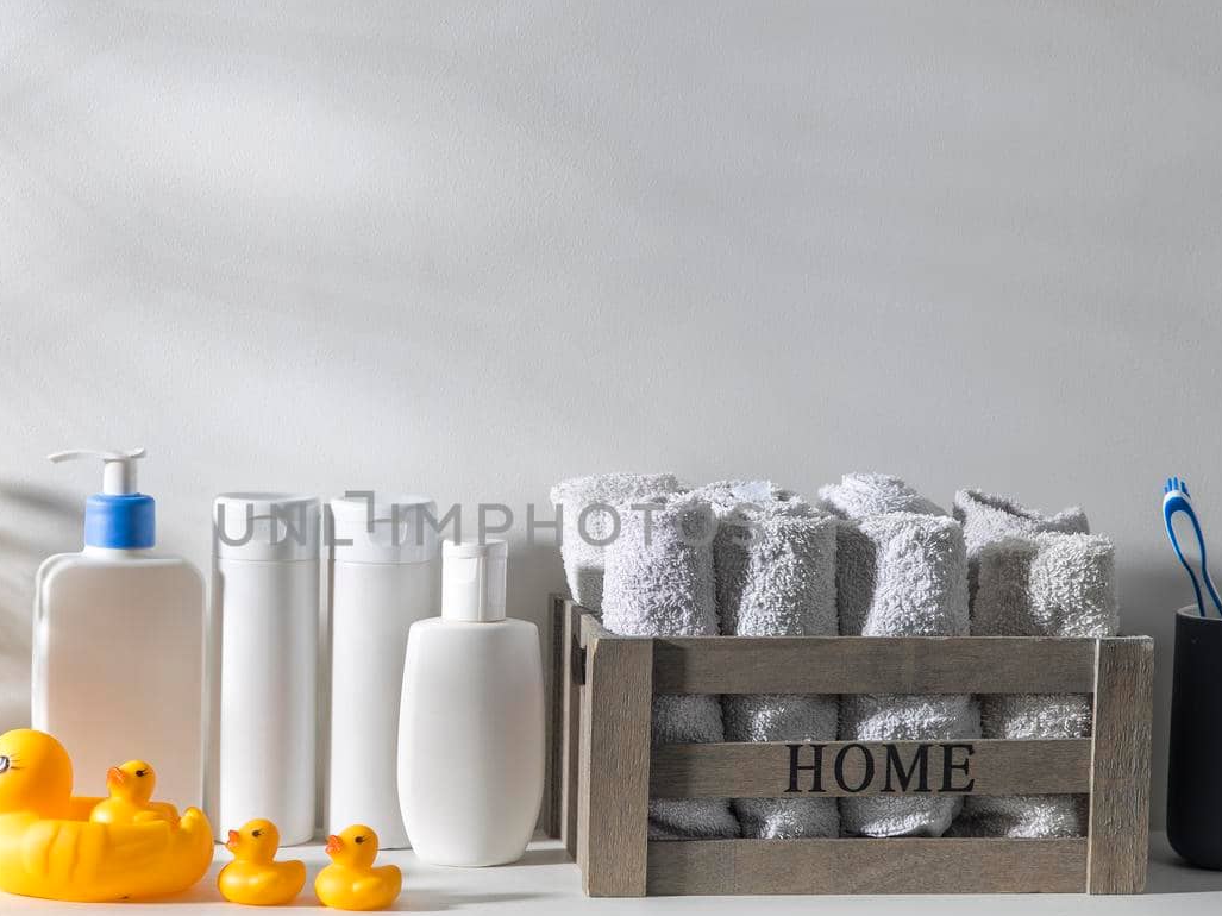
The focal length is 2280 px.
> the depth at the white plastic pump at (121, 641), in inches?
39.7 in
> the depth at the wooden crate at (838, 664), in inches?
37.4 in
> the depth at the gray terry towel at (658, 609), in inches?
37.5 in
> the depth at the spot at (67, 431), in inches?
41.7 in
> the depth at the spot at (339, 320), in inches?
41.7 in
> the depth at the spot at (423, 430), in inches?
41.9 in
